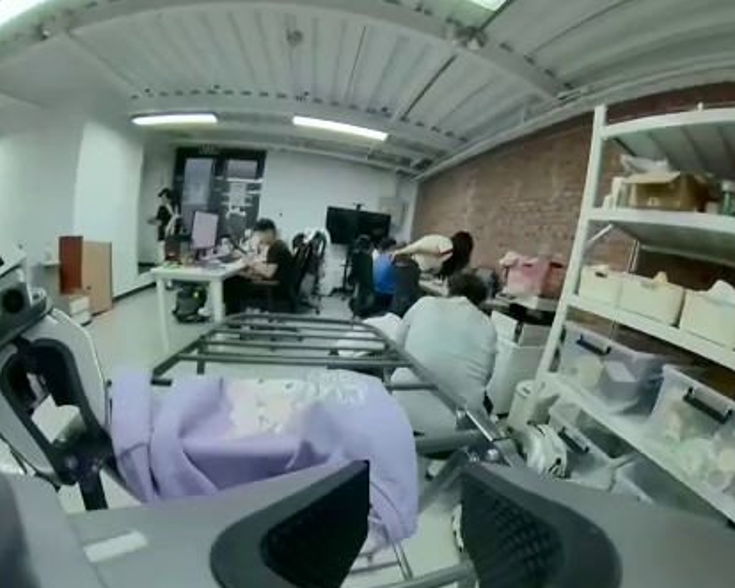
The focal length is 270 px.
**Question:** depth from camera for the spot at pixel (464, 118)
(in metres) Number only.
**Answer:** 3.04

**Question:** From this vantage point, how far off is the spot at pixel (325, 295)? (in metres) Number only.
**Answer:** 5.29

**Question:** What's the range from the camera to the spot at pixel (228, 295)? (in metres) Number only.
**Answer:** 2.56

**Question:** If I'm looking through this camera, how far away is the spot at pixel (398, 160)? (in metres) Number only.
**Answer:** 4.68

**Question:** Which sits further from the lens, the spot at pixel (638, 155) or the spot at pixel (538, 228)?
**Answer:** spot at pixel (538, 228)

